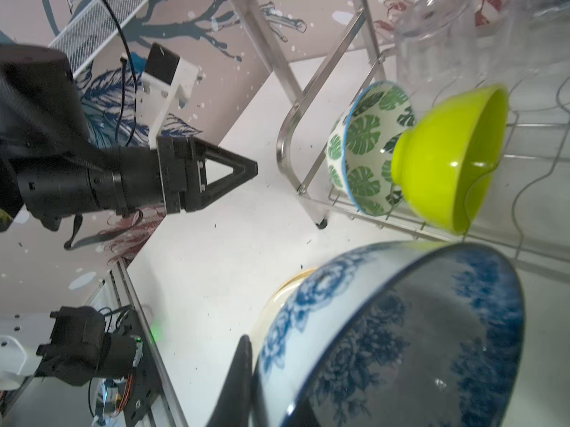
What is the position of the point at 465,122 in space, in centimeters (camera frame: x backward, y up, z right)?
(-17.3, 5.8, 12.0)

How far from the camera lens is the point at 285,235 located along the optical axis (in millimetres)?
394

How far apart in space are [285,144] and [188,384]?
348mm

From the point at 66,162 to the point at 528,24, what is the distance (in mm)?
400

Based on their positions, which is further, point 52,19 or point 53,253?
point 53,253

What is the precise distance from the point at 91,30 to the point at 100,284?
57.6cm

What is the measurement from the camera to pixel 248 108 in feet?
2.285

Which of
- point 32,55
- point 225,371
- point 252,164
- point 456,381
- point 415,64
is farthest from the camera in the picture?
point 225,371

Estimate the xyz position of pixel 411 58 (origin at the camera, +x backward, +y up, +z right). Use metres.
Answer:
(-0.288, 0.167, 0.143)

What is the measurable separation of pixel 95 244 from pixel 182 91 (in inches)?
22.72

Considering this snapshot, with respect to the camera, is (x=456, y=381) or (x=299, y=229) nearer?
(x=456, y=381)

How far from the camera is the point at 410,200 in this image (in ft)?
0.686

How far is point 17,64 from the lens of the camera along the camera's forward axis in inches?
5.29

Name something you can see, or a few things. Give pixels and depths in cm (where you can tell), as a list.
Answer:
- lime green bowl [447, 158]: 17.6 cm
- blue-patterned bowl [403, 333]

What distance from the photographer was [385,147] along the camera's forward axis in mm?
295

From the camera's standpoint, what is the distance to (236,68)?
714mm

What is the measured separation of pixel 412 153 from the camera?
0.197 metres

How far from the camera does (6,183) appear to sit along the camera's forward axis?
0.565 ft
